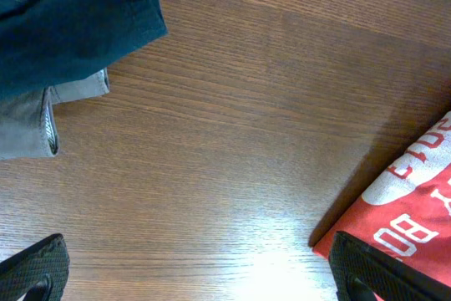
Query: How far is the fabric at pixel column 407, row 216 from the end effector fingertips (cm)? Digits only.
Result: 27
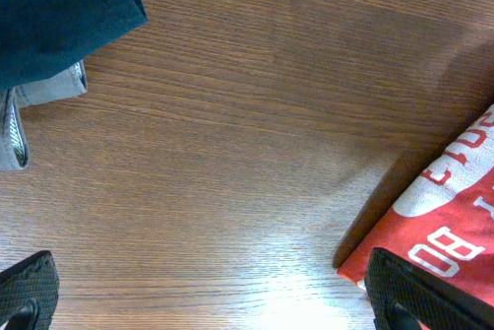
Query: How far is the fabric at pixel column 440, row 227 from the end effector fingertips (cm)? Digits only.
Result: 26
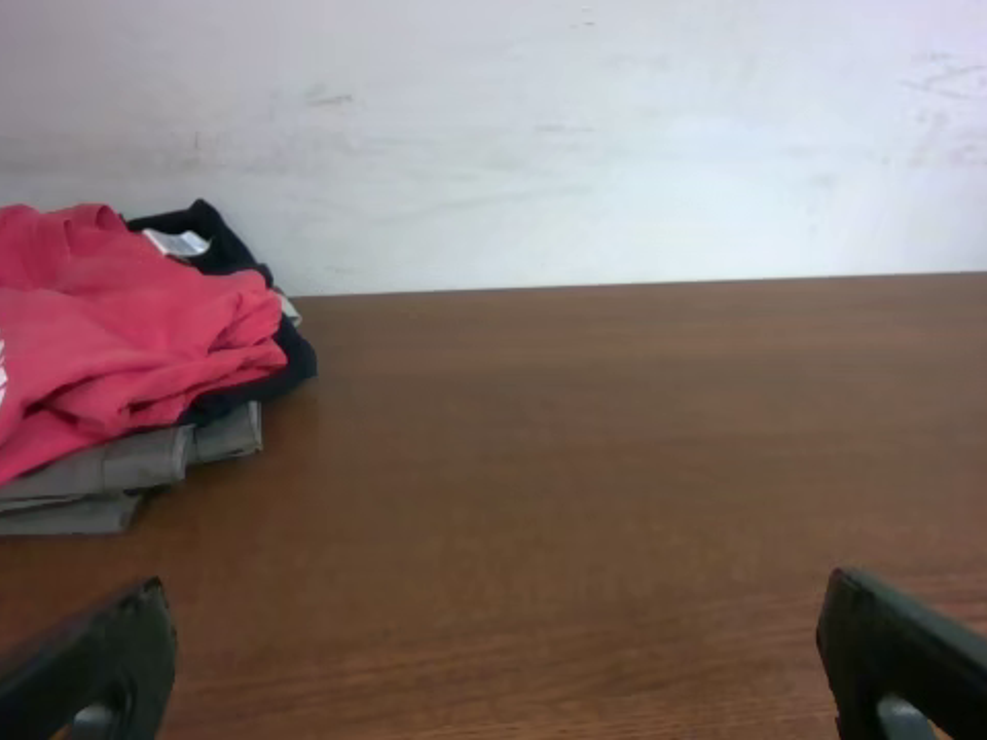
Query: How far is the red cloth at pixel column 40, row 340 from the end effector fingertips (cm)? Digits only.
Result: 36
